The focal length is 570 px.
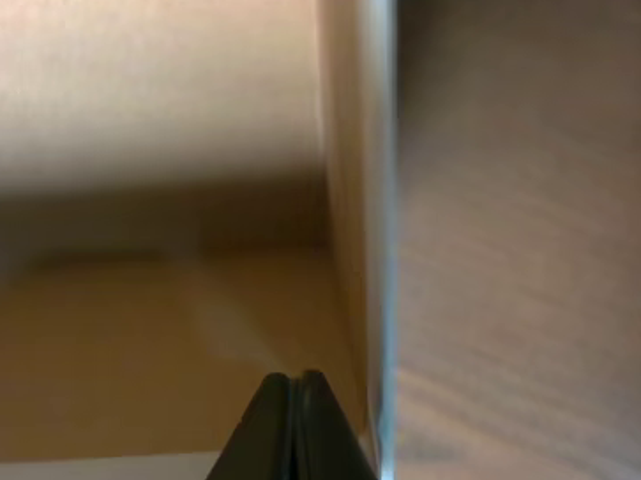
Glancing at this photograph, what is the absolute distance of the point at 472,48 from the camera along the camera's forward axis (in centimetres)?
17.0

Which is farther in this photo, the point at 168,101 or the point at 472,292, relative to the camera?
the point at 472,292

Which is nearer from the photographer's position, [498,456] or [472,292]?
[472,292]

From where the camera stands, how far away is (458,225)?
0.19 m

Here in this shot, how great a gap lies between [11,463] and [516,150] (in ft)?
0.53

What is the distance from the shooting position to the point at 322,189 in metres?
0.18

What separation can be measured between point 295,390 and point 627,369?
0.18 m

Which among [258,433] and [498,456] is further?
[498,456]

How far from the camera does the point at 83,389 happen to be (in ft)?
0.47

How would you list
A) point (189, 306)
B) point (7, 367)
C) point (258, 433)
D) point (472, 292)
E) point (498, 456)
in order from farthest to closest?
point (498, 456), point (472, 292), point (189, 306), point (7, 367), point (258, 433)

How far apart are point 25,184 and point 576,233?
7.08 inches

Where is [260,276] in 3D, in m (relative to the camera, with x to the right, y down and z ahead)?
(-0.019, 0.011, 0.181)

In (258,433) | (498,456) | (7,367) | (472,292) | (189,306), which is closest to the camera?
(258,433)

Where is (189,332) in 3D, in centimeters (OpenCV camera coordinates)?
(-3.7, 2.6, 16.0)

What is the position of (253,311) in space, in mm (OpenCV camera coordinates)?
(-20, 21, 168)

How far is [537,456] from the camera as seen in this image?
23.0 centimetres

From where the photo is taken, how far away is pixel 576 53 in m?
0.17

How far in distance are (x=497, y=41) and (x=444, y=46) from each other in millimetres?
16

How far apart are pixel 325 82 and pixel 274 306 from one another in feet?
0.22

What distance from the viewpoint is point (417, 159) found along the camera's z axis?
0.597 feet

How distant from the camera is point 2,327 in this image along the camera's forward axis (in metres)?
0.16

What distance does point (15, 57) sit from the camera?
0.16m
